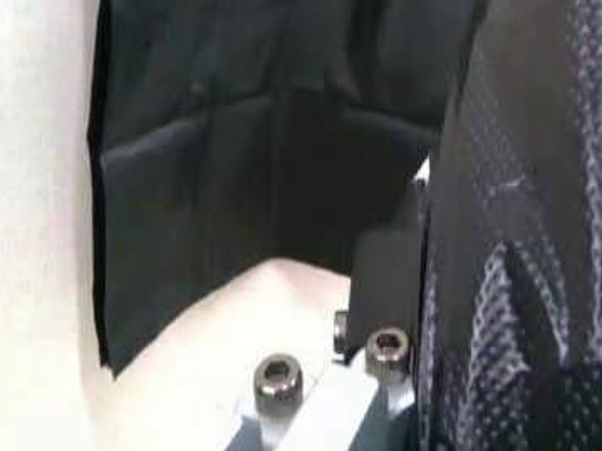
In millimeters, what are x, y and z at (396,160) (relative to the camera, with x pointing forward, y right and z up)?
(433, 78, 40)

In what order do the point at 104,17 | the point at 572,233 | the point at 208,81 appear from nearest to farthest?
1. the point at 572,233
2. the point at 104,17
3. the point at 208,81

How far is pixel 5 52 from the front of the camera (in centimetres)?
32.1

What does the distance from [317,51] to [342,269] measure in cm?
14.3

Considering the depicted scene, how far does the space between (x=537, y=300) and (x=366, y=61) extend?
34.9 cm

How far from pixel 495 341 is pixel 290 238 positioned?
15.15 inches

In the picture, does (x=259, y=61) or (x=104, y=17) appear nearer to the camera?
(x=104, y=17)

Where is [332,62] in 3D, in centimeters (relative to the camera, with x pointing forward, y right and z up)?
(41.1, 2.5, 9.2)

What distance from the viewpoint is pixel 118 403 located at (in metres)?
0.455

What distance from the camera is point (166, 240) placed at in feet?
1.186

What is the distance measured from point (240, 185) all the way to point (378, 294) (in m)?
0.300

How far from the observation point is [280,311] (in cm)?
49.9

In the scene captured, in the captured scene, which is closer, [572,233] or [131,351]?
[572,233]

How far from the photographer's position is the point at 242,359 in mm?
501

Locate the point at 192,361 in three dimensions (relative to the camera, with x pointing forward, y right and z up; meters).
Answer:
(0.474, -0.088, -0.085)

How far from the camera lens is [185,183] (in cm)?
35.7

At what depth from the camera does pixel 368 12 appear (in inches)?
15.72

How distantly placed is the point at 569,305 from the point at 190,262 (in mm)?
332

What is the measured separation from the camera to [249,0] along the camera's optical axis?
352 millimetres

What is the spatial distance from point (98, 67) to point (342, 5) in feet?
0.582

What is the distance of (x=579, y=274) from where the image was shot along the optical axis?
0.242 feet

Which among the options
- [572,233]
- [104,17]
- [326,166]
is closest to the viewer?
[572,233]
